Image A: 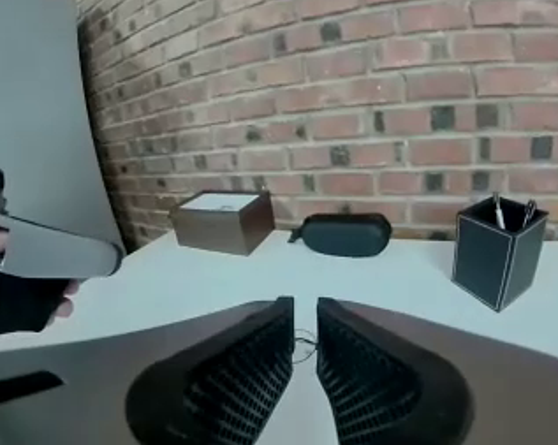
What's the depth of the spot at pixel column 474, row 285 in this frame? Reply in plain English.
In camera coordinates, the spot at pixel column 474, row 285 has a depth of 31.0 centimeters.
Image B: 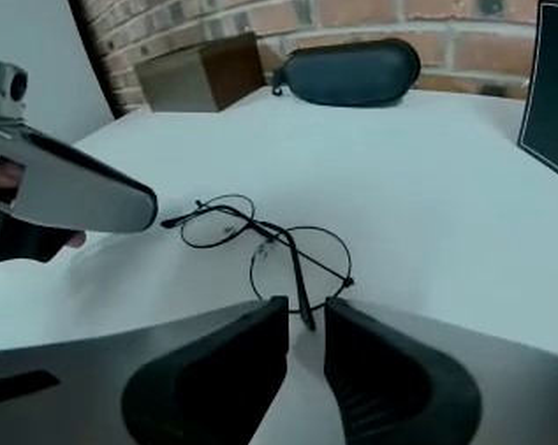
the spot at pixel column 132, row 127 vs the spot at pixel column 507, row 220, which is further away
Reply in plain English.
Of the spot at pixel column 132, row 127 and the spot at pixel column 507, row 220, the one sitting further away is the spot at pixel column 132, row 127.
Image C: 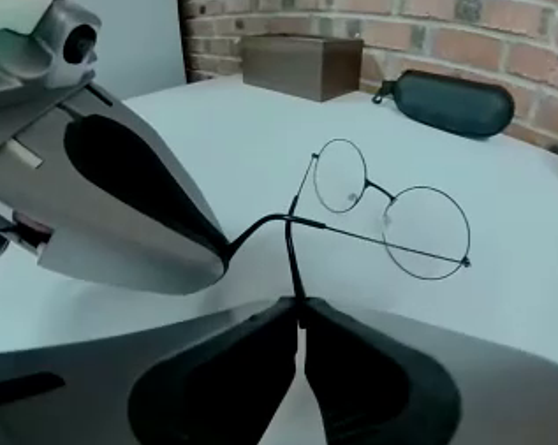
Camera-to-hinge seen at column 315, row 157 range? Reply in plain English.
The hinge seen at column 315, row 157 appears at a camera distance of 26.4 centimeters.
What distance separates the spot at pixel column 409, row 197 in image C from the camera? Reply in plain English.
From the lens, the spot at pixel column 409, row 197 in image C is about 20.9 centimeters away.
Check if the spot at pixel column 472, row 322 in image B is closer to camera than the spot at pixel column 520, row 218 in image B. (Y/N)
Y
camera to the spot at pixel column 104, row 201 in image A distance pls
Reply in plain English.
The distance between the lens and the spot at pixel column 104, row 201 in image A is 80.2 centimeters.
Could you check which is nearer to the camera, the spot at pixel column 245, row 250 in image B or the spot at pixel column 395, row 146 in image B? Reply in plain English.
Between the spot at pixel column 245, row 250 in image B and the spot at pixel column 395, row 146 in image B, the lens is nearest to the spot at pixel column 245, row 250 in image B.
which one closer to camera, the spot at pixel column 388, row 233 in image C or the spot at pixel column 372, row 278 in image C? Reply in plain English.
Checking the spot at pixel column 388, row 233 in image C against the spot at pixel column 372, row 278 in image C, the one with less depth is the spot at pixel column 372, row 278 in image C.
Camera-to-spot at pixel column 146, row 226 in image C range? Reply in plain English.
Relative to the camera, the spot at pixel column 146, row 226 in image C sits at a depth of 10.0 centimeters.
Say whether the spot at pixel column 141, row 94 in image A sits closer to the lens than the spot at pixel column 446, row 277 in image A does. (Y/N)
N
